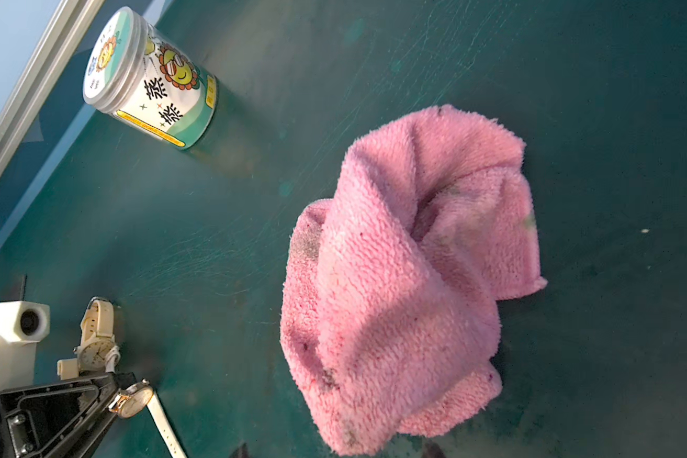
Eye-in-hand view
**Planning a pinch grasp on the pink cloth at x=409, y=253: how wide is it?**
12.4 cm.

